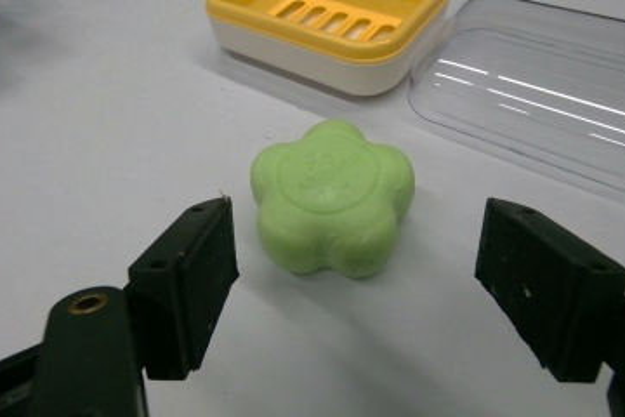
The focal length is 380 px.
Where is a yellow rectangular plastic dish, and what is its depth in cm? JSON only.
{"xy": [351, 44], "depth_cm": 18.3}
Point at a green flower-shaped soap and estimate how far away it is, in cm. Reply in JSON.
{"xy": [330, 179], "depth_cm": 13.6}
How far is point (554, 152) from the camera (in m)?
0.180
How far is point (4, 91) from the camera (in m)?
0.244
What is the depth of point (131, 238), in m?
0.171
